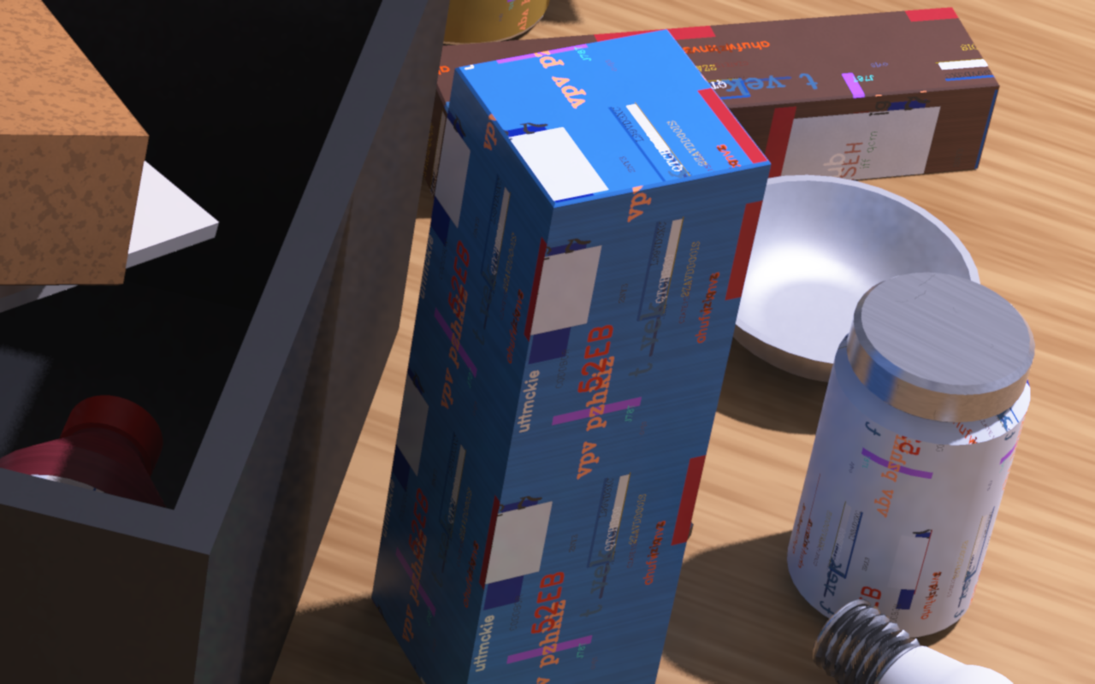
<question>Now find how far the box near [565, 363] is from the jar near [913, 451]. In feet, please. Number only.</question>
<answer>0.5</answer>
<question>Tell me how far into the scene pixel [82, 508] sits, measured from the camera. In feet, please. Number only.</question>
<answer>3.5</answer>
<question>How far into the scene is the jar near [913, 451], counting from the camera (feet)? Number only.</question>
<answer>4.1</answer>
